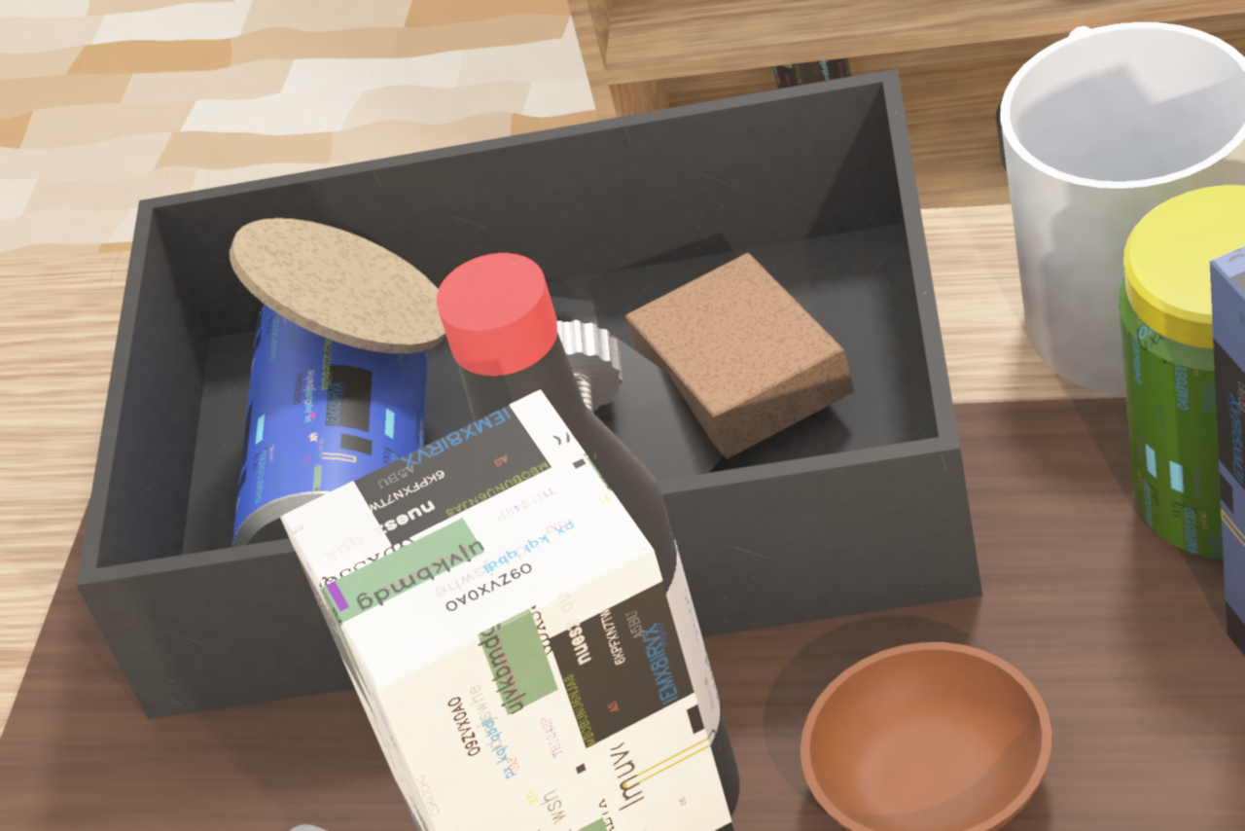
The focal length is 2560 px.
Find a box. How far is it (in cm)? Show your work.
Pixel: (741, 353)
Endpoints: (677, 386), (810, 316)
Size in the image = sqrt((810 - 677)^2 + (386 - 316)^2) = 150 px
Real size ≈ 5.6 cm
Distance = focal length * real size / size in the image = 2560 * 5.6 / 150 = 95.6 cm
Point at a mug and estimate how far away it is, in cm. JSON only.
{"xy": [1109, 133], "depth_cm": 95.6}
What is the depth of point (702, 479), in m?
0.84
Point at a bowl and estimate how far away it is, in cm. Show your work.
Pixel: (926, 741)
Endpoints: (802, 736), (1050, 736)
Size in the image = 1050 - 802 = 248 px
Real size ≈ 7.9 cm
Distance = focal length * real size / size in the image = 2560 * 7.9 / 248 = 81.5 cm
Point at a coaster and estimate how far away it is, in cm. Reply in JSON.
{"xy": [337, 285], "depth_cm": 93.7}
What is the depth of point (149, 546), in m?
0.93
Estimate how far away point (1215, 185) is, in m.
0.87
